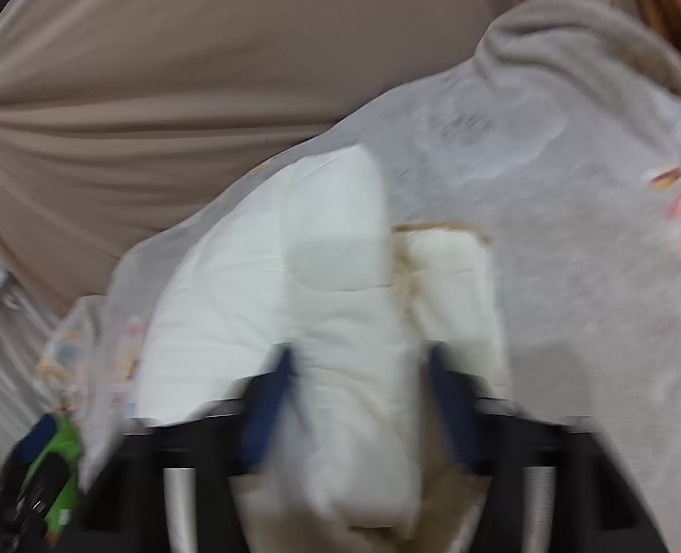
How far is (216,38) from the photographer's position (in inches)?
11.52

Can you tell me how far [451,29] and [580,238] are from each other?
373 millimetres

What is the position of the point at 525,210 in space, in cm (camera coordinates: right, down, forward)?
(15.1, -5.4, 20.9)

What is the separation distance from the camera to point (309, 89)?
0.395 meters

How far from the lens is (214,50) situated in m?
0.307

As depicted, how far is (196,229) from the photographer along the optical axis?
546 mm

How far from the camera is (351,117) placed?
16.98 inches

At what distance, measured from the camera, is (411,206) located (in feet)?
0.910

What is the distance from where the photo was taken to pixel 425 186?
279mm

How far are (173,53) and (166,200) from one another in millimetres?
307

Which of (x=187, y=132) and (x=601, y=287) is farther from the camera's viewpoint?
(x=187, y=132)

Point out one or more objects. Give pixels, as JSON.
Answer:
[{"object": "garment", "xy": [339, 290]}]

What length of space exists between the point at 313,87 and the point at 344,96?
0.053 metres

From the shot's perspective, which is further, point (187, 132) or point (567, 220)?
point (187, 132)

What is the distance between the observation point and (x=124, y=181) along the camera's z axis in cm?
45.3

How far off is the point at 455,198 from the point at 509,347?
145 millimetres

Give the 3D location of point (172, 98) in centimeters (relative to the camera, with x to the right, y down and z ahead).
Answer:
(-26.7, -27.4, 35.3)

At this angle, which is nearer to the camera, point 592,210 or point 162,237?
point 592,210
